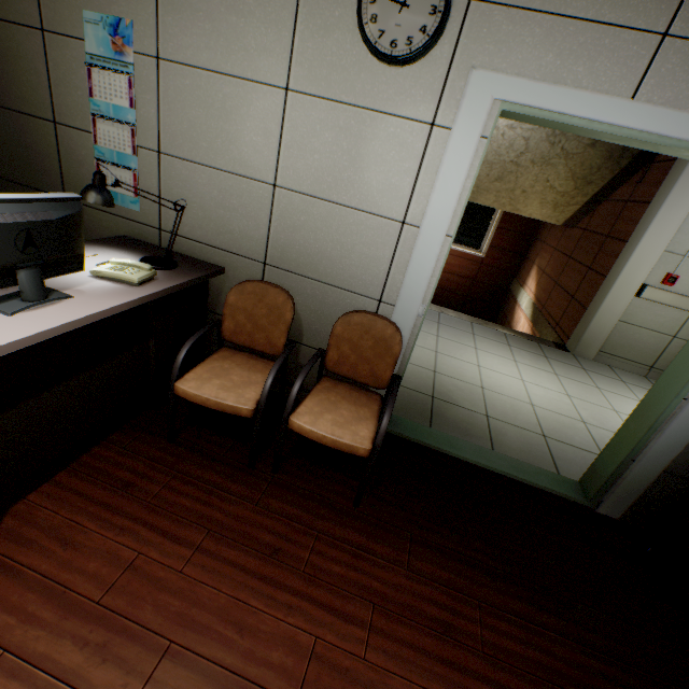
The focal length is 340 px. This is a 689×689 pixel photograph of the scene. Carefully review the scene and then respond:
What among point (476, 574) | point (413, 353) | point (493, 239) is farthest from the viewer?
point (493, 239)

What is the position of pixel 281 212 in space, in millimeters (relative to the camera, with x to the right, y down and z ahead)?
(-392, -822, 2146)

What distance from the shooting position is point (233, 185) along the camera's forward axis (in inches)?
85.1

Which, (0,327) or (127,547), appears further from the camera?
(127,547)

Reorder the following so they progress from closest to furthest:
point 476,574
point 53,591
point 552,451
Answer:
point 53,591
point 476,574
point 552,451

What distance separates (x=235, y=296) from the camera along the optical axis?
214cm

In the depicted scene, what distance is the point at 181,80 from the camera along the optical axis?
1998 millimetres

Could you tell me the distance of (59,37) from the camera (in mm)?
2086

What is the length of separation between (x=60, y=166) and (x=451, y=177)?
268cm

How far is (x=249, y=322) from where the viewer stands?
218cm

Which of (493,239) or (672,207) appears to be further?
(493,239)

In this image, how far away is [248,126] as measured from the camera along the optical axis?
6.56ft

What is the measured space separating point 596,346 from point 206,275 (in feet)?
17.3

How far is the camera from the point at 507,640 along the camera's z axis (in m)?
1.54

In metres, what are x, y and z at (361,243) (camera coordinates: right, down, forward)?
(0.10, -0.61, 2.09)

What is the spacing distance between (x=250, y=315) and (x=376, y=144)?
1.22 m

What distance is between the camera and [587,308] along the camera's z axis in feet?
16.5

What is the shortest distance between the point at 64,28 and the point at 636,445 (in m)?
4.29

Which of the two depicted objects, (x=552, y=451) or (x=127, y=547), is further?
(x=552, y=451)

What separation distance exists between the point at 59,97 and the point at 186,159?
3.16 ft

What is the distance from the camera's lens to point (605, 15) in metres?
1.45

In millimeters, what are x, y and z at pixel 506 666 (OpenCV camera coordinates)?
(681, 1355, 1447)

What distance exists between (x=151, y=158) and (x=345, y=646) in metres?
2.86
